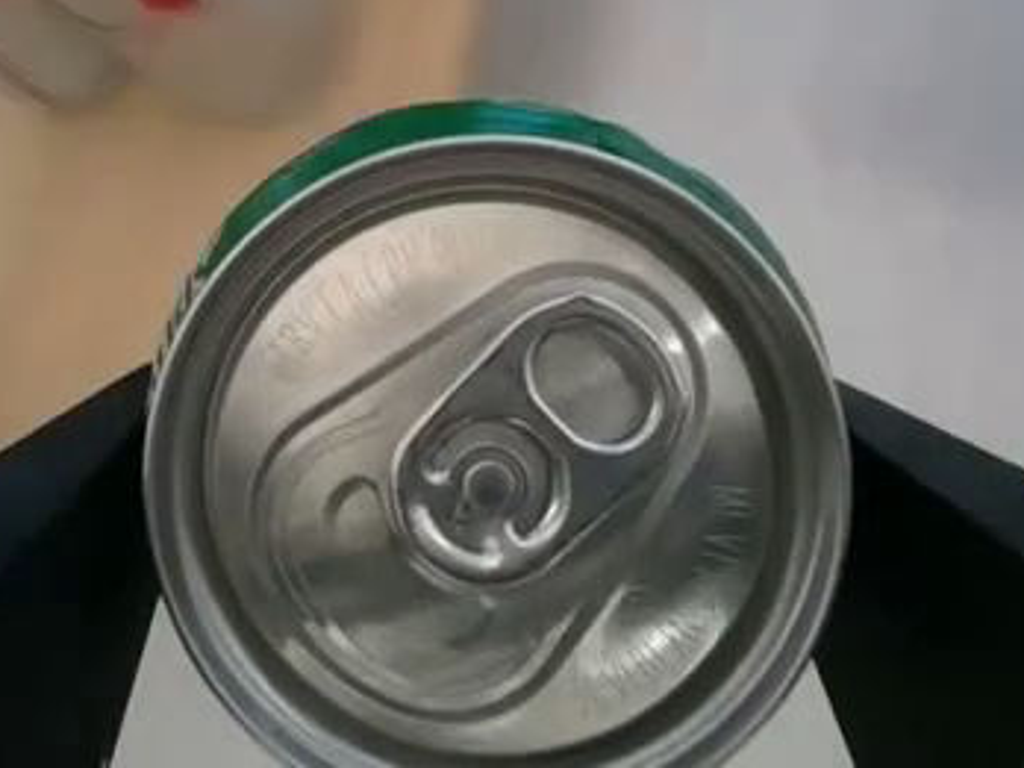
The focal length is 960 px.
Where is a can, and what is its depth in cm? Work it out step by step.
Location: (501, 469)
Endpoints: (148, 435), (843, 435)
Span in the image = 843 - 148 = 695 px
True span: about 5.8 cm
Distance = focal length * true span / span in the image = 960 * 5.8 / 695 = 8.0 cm
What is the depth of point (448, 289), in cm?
8.1
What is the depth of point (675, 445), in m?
0.080
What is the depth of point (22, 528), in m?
0.068
